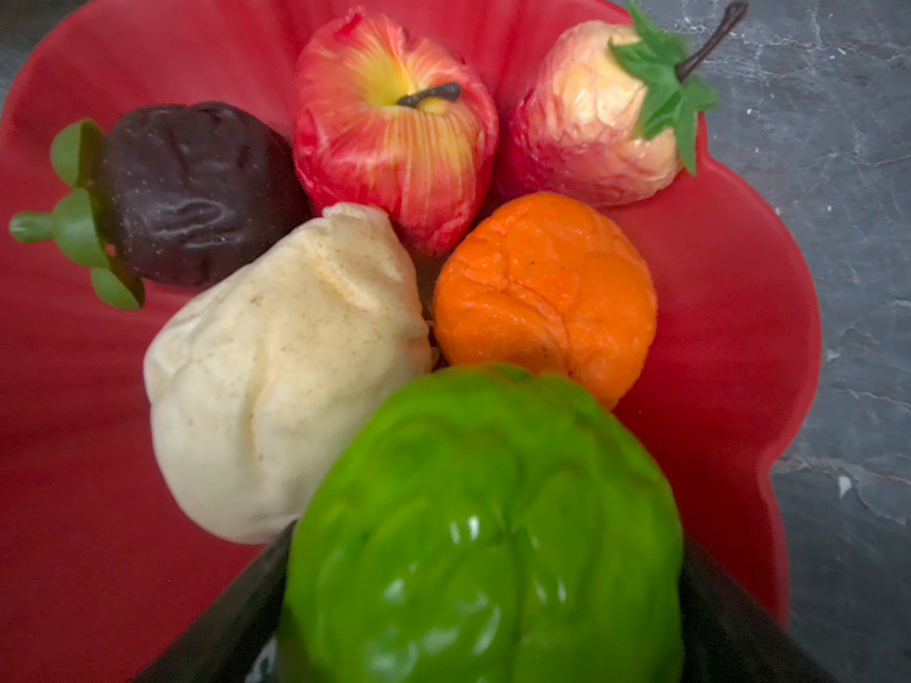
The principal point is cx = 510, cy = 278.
Prompt: so where's the apple relative to the camera? x, y, z please, in millimeters, axes x forward, y left, z up.
Response: (116, 25, 39)

